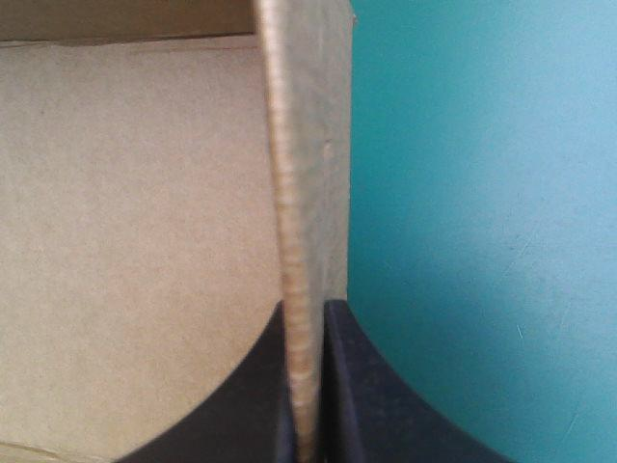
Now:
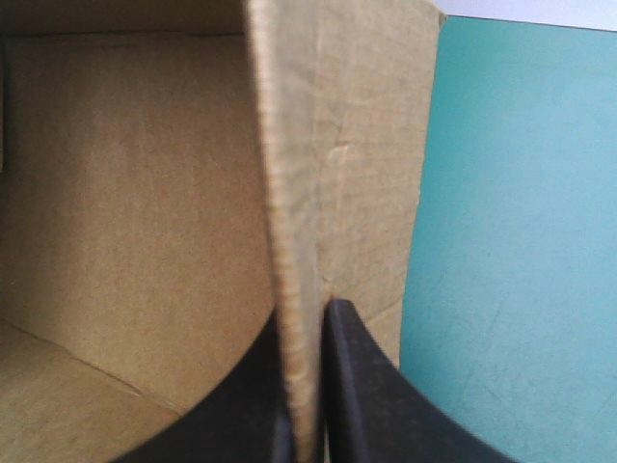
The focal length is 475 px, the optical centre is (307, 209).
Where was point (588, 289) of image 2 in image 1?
[481, 162]
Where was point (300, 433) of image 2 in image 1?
moved
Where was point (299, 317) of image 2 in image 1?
moved
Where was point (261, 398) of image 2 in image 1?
on the gripper
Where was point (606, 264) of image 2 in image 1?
[497, 135]
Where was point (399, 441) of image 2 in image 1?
on the gripper
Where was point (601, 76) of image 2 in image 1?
out of view
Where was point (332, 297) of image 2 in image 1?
moved
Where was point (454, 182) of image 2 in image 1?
[359, 90]
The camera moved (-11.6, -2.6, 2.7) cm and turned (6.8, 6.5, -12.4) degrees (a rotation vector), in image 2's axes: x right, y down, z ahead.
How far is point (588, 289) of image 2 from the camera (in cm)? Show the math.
In image 1: (481, 162)
Lens distortion: small
Corrected for the turn = (481, 162) rotated by (-6.8, -6.5, 12.4) degrees = (422, 250)
Shift in x = 422 − 588 = -166 px
Pixels from centre = 422 − 307 = 115 px
Depth = (focal length × move right − pixels from centre × move ahead) / shift = (475 × (-11.6) − 115 × 2.7) / (-166) = (-5510 − 310.5) / (-166) = -5820.5 / (-166) = 35.1 cm
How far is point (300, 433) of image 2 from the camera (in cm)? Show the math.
In image 1: it moved, so can't triangulate
Estimated depth ≈ 8.2 cm
